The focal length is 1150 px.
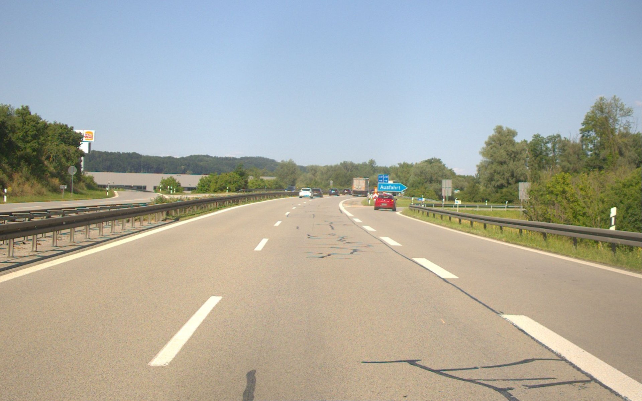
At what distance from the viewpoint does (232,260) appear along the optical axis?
2353 centimetres

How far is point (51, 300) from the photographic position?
14.9 metres

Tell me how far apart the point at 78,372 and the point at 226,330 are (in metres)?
2.93

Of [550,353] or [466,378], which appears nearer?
[466,378]

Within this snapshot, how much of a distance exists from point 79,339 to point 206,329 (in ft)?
4.70

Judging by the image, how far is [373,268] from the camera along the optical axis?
21.8 m

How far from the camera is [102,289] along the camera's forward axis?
54.3 ft

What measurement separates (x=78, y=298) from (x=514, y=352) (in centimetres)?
670

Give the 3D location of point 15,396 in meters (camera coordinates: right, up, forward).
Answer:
(-2.19, -1.44, 8.28)

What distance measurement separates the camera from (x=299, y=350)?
1082 centimetres

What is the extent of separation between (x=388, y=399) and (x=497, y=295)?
28.3 feet

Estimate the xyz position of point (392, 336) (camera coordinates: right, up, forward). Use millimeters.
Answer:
(760, -1444, 11925)

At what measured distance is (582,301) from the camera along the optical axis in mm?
16128

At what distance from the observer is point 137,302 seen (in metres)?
14.9

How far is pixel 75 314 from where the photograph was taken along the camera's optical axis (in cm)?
1345

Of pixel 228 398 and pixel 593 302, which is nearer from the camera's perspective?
pixel 228 398

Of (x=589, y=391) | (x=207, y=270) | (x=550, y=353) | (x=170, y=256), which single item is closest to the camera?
(x=589, y=391)

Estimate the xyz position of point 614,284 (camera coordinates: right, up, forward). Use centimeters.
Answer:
(504, -149, 1954)

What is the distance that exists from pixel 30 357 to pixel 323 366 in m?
2.59

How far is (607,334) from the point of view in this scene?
12367 millimetres

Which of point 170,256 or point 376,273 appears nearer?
point 376,273

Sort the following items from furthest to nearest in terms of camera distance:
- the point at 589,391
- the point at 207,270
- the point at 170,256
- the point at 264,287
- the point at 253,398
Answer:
the point at 170,256 > the point at 207,270 > the point at 264,287 > the point at 589,391 > the point at 253,398

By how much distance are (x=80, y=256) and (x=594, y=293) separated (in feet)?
35.8
